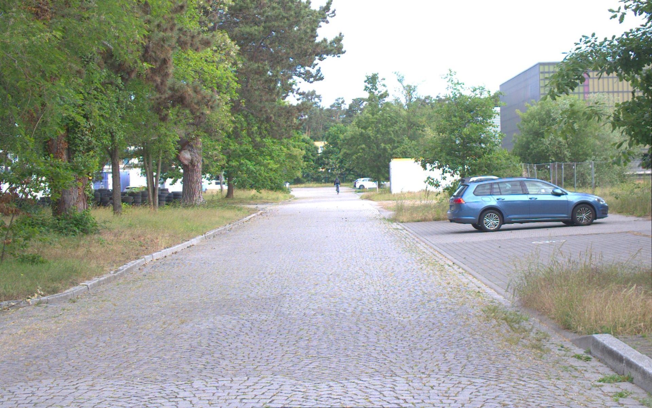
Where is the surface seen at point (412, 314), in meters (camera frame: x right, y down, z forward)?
(1.00, 1.30, 13.26)

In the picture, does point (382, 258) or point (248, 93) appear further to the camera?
point (248, 93)

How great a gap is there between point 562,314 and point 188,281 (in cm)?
769

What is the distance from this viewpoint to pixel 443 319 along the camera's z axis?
1275cm

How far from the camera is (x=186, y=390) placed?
8.53 meters

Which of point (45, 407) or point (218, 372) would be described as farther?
point (218, 372)

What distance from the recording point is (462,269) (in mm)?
20410

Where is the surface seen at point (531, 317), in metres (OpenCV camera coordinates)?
(2.28, 1.28, 12.81)

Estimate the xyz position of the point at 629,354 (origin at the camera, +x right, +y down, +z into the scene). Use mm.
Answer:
(2430, 1220, 9267)

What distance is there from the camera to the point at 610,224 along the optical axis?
3226cm

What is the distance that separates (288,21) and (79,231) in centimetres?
2285

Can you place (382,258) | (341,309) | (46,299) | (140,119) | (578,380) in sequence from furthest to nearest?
(140,119)
(382,258)
(46,299)
(341,309)
(578,380)

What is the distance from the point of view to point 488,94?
4390cm

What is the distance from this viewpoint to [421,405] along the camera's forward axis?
7871 mm

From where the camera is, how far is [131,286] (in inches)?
729

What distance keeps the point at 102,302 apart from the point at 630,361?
8.79 metres

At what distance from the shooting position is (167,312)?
45.8ft

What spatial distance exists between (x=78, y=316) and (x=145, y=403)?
6.54m

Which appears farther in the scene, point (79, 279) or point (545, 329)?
point (79, 279)

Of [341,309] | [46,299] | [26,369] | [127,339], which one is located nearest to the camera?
[26,369]

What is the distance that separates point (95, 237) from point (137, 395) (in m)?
15.3

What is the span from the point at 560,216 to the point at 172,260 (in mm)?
13231

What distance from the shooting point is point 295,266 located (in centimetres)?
2085
